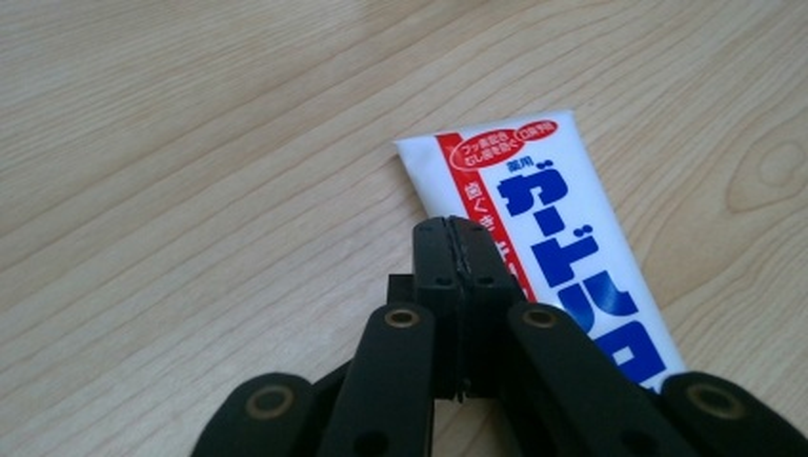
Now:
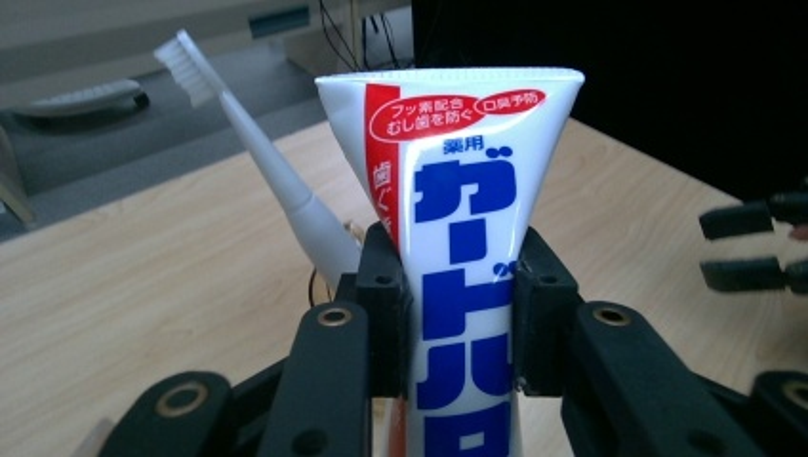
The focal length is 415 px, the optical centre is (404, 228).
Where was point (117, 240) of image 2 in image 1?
out of view
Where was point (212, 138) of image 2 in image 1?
out of view
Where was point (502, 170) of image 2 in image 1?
moved
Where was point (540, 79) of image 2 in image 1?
moved
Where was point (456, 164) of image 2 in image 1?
moved
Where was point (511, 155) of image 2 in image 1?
moved
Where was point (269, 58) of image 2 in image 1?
out of view
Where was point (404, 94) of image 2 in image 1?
moved
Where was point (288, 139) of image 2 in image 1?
out of view
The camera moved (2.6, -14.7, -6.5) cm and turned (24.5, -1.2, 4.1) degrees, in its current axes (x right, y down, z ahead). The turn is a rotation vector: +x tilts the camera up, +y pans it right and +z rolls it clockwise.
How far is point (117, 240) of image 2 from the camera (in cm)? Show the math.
Same point in image 1: out of view, so can't triangulate
Depth ≈ 36.2 cm
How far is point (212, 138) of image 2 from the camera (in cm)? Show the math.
Same point in image 1: out of view, so can't triangulate
Depth ≈ 145.0 cm
